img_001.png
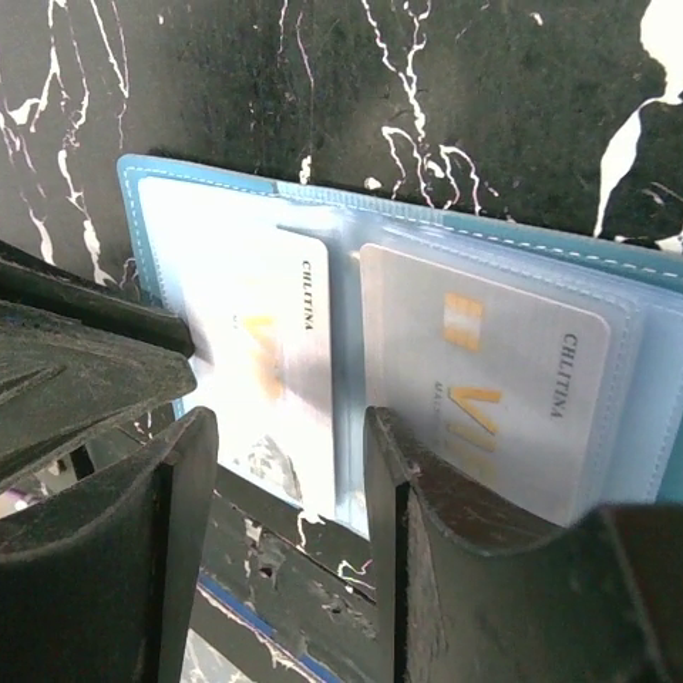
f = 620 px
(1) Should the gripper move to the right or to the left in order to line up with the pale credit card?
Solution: right
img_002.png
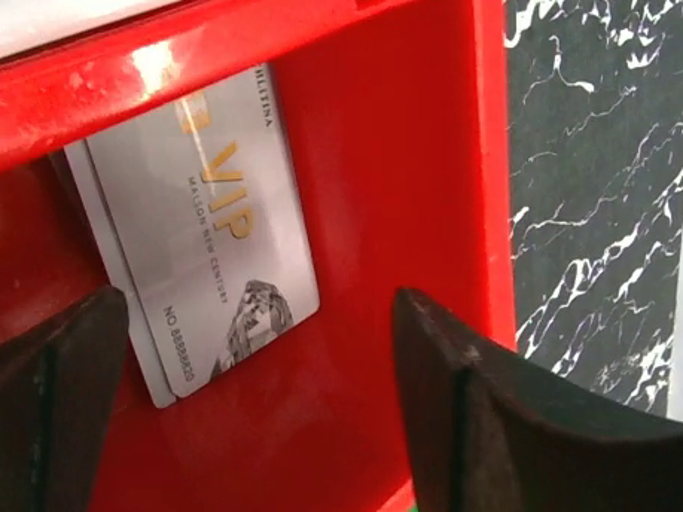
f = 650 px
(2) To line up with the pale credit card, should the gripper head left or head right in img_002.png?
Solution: left
